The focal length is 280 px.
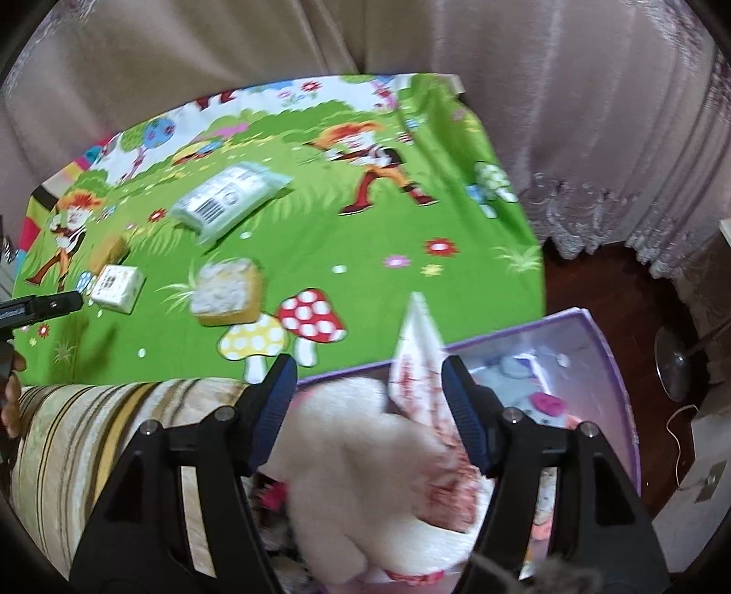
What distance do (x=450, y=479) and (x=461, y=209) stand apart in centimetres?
28.1

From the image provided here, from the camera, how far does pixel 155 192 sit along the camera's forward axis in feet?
1.20

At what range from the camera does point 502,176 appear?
1.008ft

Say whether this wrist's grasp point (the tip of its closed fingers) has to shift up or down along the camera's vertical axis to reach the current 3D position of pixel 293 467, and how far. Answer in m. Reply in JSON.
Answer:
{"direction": "down", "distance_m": 0.076}

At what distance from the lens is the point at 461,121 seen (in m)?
0.32

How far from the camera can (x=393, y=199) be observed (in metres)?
0.33

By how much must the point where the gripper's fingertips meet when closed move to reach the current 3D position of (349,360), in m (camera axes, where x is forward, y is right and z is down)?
(0.089, -0.017, 0.023)

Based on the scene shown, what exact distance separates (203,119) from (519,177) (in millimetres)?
861

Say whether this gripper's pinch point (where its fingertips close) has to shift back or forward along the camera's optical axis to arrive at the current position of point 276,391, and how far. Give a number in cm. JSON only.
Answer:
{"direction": "back", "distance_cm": 3.4}

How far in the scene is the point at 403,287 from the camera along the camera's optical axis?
257mm

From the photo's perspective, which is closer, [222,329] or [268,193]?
[222,329]

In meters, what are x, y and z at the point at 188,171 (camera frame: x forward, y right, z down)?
(0.394, -0.320, -0.202)

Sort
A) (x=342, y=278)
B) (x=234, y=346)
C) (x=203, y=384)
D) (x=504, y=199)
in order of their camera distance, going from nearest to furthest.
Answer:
(x=203, y=384) → (x=234, y=346) → (x=342, y=278) → (x=504, y=199)

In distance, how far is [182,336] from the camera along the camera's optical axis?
224mm

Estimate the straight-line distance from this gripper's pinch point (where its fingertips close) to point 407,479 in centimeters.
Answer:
9.7

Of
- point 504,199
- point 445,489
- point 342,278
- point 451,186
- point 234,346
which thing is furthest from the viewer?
point 451,186

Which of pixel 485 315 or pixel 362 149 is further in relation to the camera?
pixel 362 149

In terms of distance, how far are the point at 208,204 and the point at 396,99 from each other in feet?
1.39

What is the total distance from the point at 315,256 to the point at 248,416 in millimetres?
214

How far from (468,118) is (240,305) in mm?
354

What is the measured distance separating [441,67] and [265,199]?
50.6cm

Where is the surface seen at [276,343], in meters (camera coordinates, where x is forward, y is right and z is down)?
(0.225, -0.078, 0.049)

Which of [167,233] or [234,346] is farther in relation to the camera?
[167,233]

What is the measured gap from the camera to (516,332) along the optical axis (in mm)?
231

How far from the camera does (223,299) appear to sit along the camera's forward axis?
215 millimetres

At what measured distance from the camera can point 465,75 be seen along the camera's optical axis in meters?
0.46

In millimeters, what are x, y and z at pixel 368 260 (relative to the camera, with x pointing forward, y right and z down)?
(275, 0, -24)
